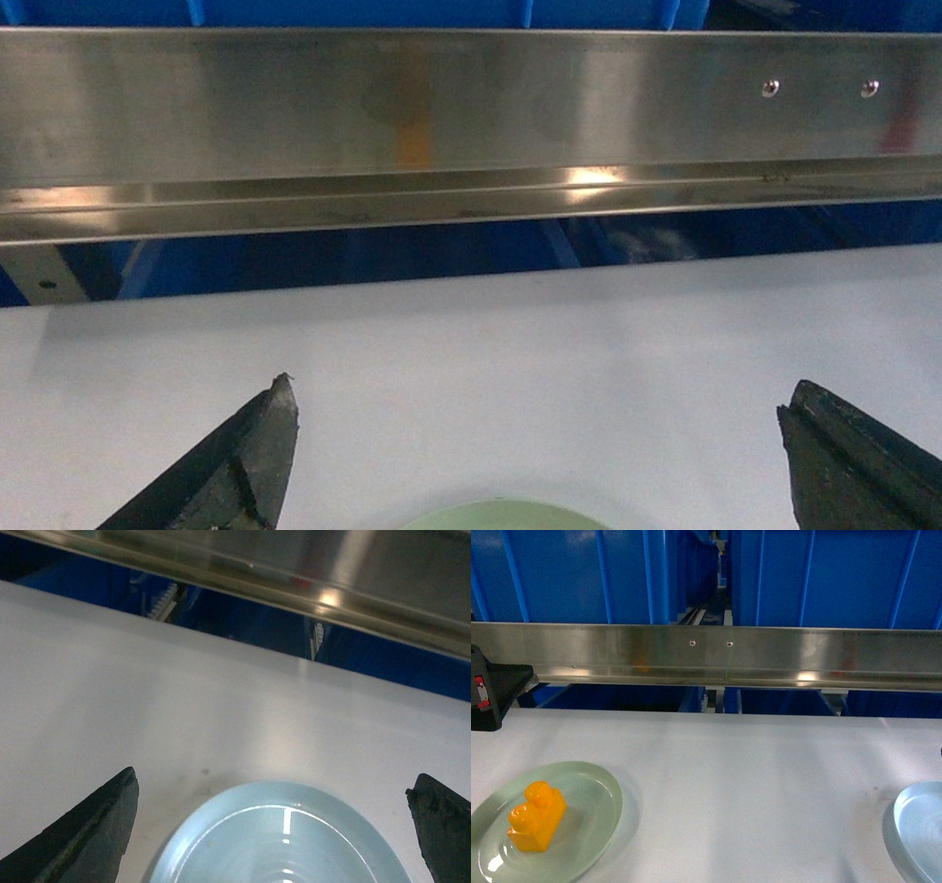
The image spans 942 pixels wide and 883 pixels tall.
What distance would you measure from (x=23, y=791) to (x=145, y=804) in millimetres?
86

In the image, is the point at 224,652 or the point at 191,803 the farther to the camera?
the point at 224,652

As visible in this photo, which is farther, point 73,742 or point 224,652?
point 224,652

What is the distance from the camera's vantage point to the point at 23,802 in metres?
0.235

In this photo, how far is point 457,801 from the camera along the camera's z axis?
82 millimetres

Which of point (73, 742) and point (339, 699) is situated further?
point (339, 699)

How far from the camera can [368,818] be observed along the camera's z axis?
27.0cm

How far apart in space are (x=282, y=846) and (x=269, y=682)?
0.174 m

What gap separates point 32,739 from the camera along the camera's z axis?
0.266 meters

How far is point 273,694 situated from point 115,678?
6.23 inches

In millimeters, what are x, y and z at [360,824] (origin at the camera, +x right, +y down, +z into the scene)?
(97, 91, 249)

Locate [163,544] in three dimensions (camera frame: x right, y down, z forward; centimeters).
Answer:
(-6.1, -13.8, 28.0)

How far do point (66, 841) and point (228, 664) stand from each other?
30.3 cm

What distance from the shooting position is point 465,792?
309mm

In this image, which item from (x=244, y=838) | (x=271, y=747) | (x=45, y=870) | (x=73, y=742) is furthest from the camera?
(x=271, y=747)

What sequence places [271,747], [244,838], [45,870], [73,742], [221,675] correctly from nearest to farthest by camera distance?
[45,870] → [244,838] → [73,742] → [271,747] → [221,675]

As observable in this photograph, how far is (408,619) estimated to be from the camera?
0.955ft

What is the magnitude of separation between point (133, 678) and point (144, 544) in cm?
12.1

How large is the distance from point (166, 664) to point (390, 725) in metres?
0.248

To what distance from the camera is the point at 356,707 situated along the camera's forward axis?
0.357 m

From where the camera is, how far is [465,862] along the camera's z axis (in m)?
0.076

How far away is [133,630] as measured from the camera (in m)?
0.369

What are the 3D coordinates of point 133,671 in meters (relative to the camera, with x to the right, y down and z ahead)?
(-0.101, -0.034, 0.329)
